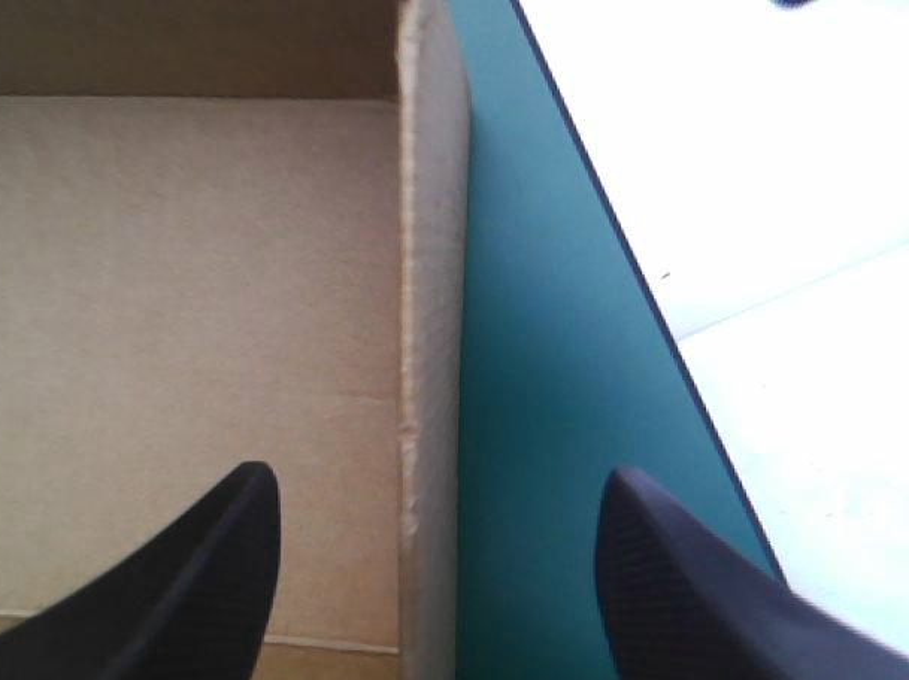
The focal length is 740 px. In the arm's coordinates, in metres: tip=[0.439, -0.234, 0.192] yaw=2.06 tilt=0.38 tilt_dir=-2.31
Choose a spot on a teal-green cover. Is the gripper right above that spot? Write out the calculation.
Teal-green cover: pixel (551, 375)
Spot straight below the gripper: (478, 423)
Offset right in the picture ≈ 0.022 m
Offset up in the picture ≈ 0.016 m
Picture right, in the arm's axes = (cos(yaw), sin(yaw)) = (cos(2.06), sin(2.06)) = (-0.470, 0.883)
Picture up, in the arm's axes = (-sin(yaw), cos(yaw)) = (-0.883, -0.470)
Move = offset right × picture right + offset up × picture up = 0.022 × (-0.470, 0.883) + 0.016 × (-0.883, -0.470) = (-0.024, 0.012) m
Target = tip + move = (0.439, -0.234) + (-0.024, 0.012) = (0.415, -0.222) m
Length of the move = √((-0.024)² + 0.012²) = 0.027 m
Lined up (within 0.02 m)? 0.027 ≥ 0.02, so no
